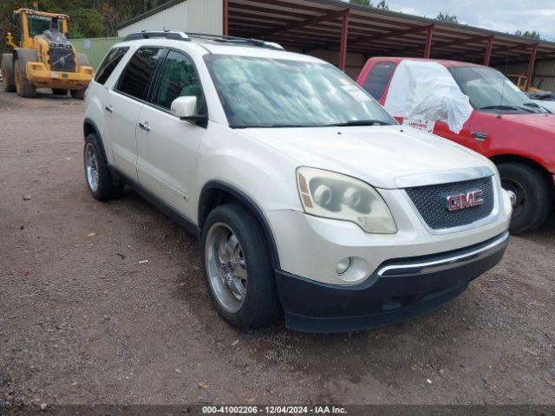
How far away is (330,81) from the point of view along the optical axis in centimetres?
402

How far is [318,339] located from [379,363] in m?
0.42

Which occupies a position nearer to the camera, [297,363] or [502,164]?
[297,363]

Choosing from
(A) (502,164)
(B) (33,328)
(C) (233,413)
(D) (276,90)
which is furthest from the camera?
(A) (502,164)

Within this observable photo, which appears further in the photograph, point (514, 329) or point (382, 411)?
point (514, 329)

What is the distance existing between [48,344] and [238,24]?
18.8 metres

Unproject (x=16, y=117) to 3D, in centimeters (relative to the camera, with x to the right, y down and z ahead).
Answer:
(-735, -256, 1270)

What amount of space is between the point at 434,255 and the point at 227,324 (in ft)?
4.71

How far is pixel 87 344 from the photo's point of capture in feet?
9.18

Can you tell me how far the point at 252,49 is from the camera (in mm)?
3932

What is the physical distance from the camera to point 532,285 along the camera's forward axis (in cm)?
395

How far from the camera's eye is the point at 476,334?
3141mm

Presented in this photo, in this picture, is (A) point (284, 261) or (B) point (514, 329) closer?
(A) point (284, 261)

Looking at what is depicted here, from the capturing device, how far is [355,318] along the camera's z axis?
254cm

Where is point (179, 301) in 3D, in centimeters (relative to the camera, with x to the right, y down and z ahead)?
(-73, 70, 336)

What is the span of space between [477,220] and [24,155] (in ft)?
24.9

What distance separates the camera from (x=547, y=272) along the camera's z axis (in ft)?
13.8

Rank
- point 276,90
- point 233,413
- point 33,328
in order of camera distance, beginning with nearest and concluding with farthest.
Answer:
point 233,413
point 33,328
point 276,90

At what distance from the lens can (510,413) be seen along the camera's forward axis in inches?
95.3

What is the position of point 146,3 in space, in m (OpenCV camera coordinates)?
(-14.95, -23.25, 51.25)

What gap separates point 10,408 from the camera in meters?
2.27

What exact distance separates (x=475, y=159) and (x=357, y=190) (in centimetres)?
116

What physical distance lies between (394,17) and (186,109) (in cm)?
1661
